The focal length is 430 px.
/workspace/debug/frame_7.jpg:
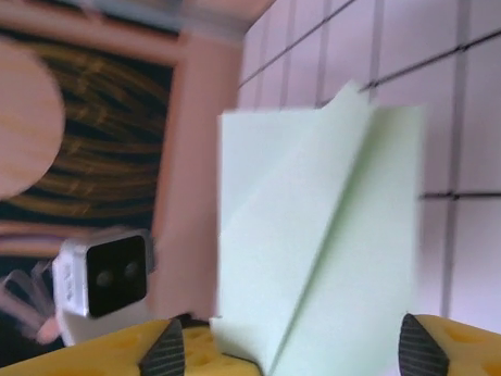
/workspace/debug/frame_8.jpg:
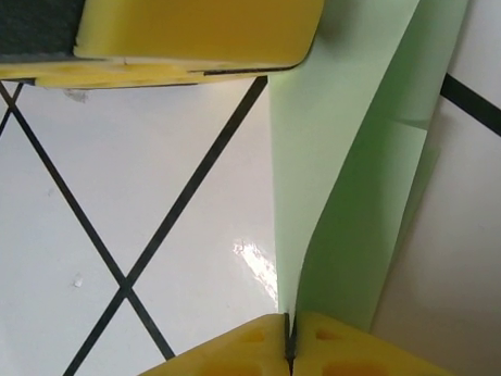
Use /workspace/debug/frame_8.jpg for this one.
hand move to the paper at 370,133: 0.016 m to the right; 0.041 m up; 0.017 m forward
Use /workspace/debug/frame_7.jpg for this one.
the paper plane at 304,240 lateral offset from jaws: 0.007 m to the right
